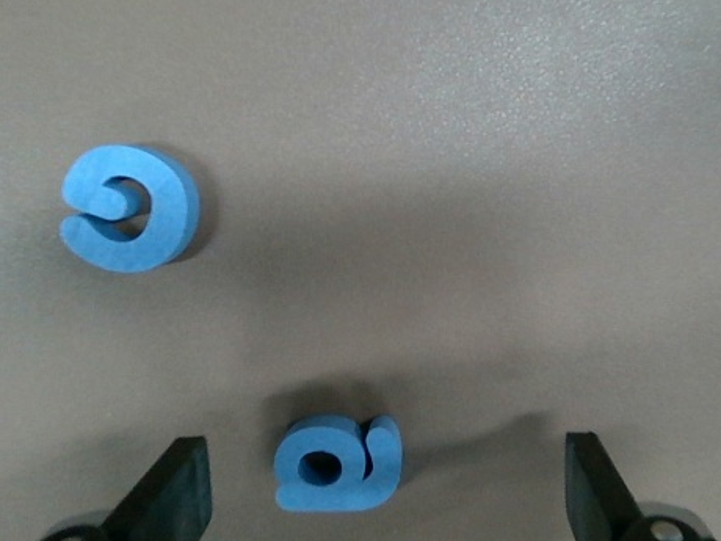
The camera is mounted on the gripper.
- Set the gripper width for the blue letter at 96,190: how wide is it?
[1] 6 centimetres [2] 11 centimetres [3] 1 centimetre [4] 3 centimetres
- 4
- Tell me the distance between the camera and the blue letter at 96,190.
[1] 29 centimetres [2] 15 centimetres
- 2
